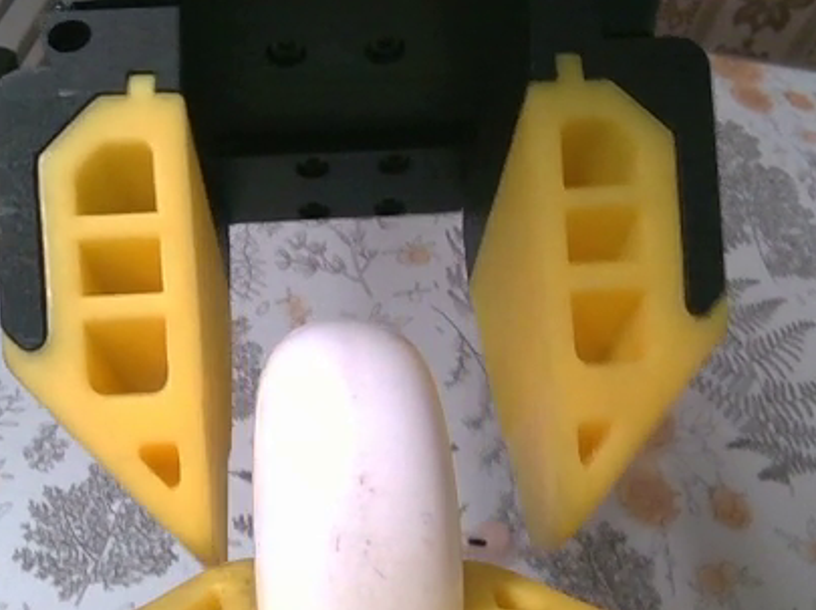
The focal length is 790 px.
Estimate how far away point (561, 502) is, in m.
0.105
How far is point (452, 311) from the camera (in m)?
0.412
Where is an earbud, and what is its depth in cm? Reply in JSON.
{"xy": [357, 554], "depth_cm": 6.9}
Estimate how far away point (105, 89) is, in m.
0.107
